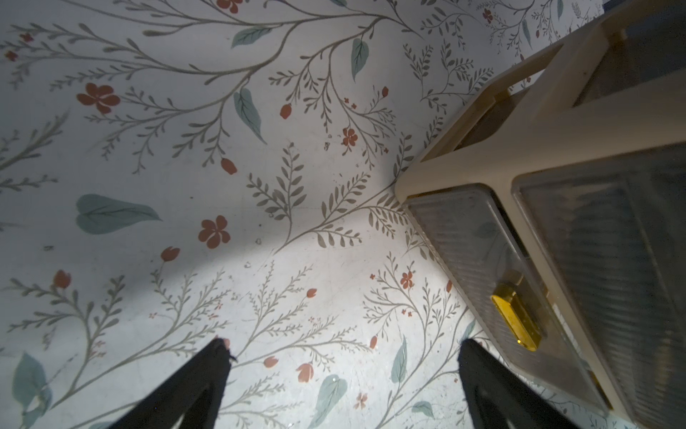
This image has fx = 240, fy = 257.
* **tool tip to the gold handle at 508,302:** 0.112 m
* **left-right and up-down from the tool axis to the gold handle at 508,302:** right: 0.100 m, down: 0.023 m
